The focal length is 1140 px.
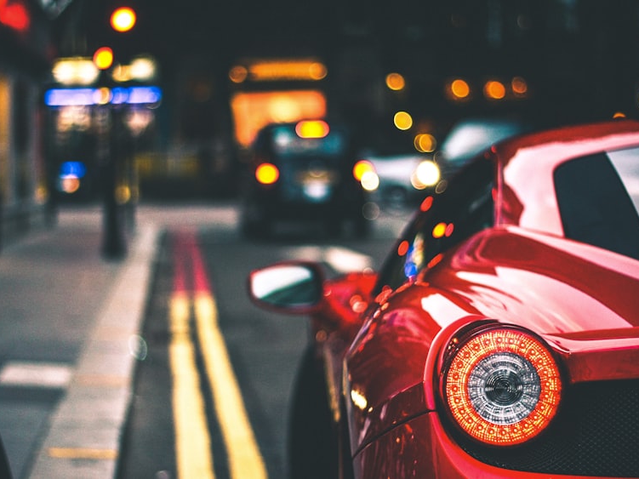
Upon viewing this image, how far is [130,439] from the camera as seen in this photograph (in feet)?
18.3

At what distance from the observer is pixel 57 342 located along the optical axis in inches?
310

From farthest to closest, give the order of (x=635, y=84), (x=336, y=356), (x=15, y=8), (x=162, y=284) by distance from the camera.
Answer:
(x=15, y=8) > (x=162, y=284) > (x=635, y=84) > (x=336, y=356)

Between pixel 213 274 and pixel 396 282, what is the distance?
33.7 ft

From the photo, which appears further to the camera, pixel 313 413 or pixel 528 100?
pixel 528 100

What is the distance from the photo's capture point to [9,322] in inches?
344

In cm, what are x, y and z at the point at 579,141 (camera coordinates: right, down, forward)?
(63, -24, 277)

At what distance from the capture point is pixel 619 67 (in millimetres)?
9469

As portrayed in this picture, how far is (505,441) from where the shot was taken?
79.6 inches

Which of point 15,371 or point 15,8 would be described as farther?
point 15,8

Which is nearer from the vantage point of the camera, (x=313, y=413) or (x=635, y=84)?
(x=313, y=413)

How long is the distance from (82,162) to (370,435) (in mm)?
32209

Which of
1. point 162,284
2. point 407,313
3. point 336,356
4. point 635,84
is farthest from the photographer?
point 162,284

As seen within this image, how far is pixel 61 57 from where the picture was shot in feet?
94.7

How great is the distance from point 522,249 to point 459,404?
514 mm

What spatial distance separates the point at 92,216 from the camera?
2619 centimetres

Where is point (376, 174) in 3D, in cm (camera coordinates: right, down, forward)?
(145, -165, 2905)

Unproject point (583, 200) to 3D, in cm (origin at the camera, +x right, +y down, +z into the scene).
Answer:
(59, -9, 256)

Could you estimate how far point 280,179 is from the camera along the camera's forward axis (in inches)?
706

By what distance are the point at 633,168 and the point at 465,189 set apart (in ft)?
2.15

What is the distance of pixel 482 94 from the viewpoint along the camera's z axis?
40763mm

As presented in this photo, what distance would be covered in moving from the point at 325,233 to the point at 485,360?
688 inches

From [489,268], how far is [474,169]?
0.86 meters
